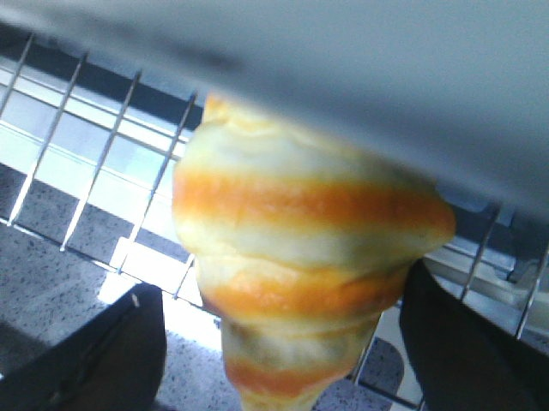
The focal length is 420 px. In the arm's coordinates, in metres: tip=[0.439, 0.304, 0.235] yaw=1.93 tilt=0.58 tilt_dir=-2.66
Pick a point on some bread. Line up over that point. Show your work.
Bread: pixel (305, 230)
Where the gripper would land: (282, 311)
Offset right in the picture ≈ 0.007 m
Offset up in the picture ≈ 0.021 m
Picture right, in the arm's axes = (cos(yaw), sin(yaw)) = (cos(1.93), sin(1.93)) = (-0.352, 0.936)
Picture up, in the arm's axes = (-sin(yaw), cos(yaw)) = (-0.936, -0.352)
Move = offset right × picture right + offset up × picture up = 0.007 × (-0.352, 0.936) + 0.021 × (-0.936, -0.352) = (-0.022, -0.001) m
New position = tip + move = (0.439, 0.304) + (-0.022, -0.001) = (0.417, 0.303) m
Length of the move = √((-0.022)² + (-0.001)²) = 0.022 m
Lined up before the move (within 0.02 m)? 0.022 ≥ 0.02, so no
